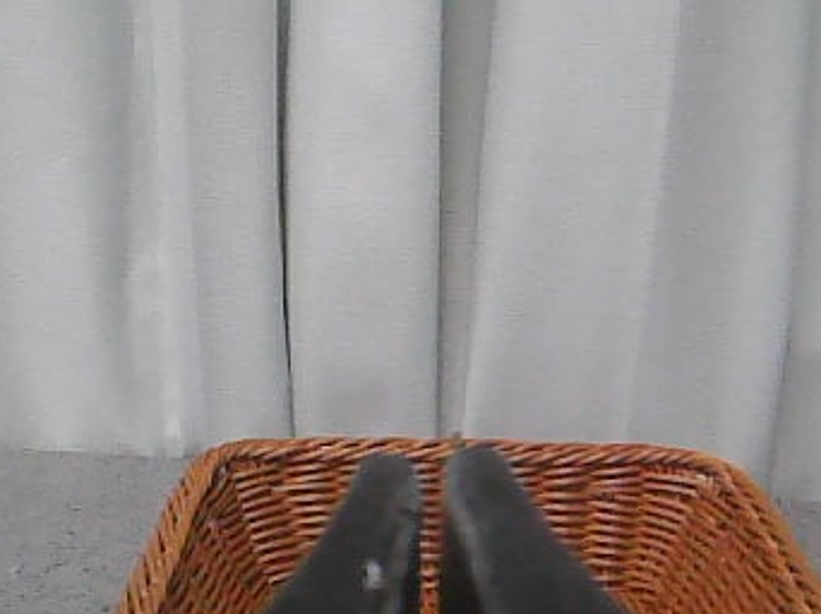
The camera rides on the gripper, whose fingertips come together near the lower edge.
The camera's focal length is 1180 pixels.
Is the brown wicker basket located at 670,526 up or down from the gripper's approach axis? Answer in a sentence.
To aim directly at the brown wicker basket located at 670,526, the end effector must shift, in its own frame, down.
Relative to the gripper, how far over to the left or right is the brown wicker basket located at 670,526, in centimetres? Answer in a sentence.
The left-right offset of the brown wicker basket located at 670,526 with respect to the end effector is 11.1 cm to the right.
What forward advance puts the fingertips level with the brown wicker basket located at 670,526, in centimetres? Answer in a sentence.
The forward distance from the fingertips along the tool axis to the brown wicker basket located at 670,526 is 34.8 cm.
